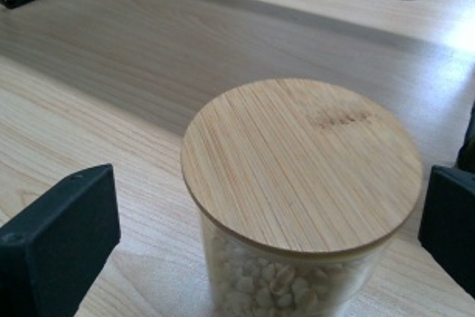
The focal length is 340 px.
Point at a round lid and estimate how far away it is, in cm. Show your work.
Position in the image: (301, 163)
Edge pixels: (183, 167), (421, 167)
Size in pixels = 421 - 183 = 238 px
Actual size ~ 6.5 cm
Distance from the camera = focal length * actual size / size in pixels = 340 * 6.5 / 238 = 9.3 cm
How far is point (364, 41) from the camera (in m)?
0.31
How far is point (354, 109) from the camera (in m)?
0.11
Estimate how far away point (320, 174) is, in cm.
9.1
